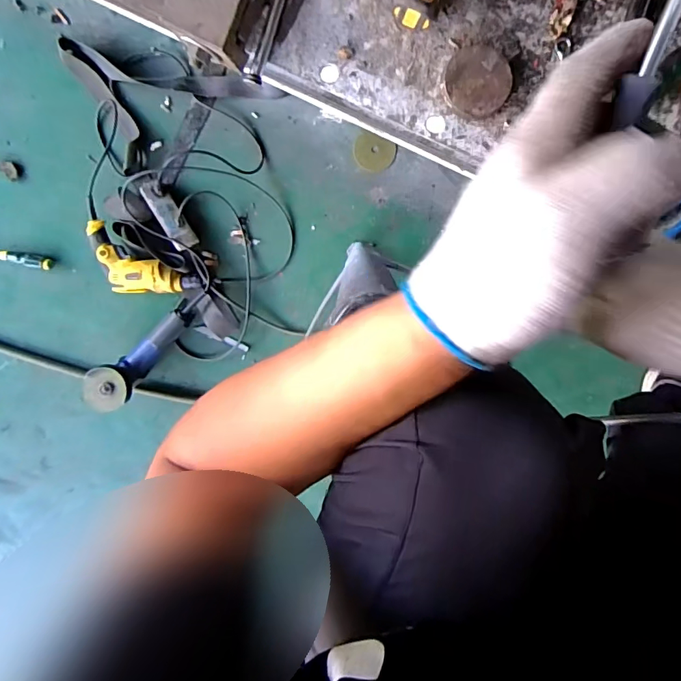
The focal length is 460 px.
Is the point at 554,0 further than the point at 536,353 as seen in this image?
No

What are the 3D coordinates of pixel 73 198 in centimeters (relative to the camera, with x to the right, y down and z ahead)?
(-66.2, -36.7, 117.2)

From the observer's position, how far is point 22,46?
1063mm

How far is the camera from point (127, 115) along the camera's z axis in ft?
3.406

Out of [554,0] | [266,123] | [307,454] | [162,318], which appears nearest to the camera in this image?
[307,454]

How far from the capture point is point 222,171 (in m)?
1.063

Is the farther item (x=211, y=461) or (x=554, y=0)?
(x=554, y=0)

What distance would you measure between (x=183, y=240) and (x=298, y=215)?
10.72 inches

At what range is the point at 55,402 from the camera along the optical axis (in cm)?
123.3

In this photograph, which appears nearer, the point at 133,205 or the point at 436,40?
the point at 436,40

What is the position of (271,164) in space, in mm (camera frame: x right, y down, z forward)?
(-161, -430, 1068)

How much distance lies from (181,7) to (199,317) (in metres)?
0.737

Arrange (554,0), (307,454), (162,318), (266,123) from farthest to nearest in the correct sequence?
1. (162,318)
2. (266,123)
3. (554,0)
4. (307,454)

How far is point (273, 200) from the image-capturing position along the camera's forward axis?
108.2cm

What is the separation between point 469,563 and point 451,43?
55.5 centimetres

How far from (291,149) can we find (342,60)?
21.86 inches

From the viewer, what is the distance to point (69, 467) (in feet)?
4.417

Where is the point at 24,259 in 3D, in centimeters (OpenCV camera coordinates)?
(-74.8, -20.6, 115.0)

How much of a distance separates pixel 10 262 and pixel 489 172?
129.9 centimetres

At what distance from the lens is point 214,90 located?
1.015 metres

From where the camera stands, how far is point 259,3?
1.677ft

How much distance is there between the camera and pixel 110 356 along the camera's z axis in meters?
1.287

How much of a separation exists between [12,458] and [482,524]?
4.531ft
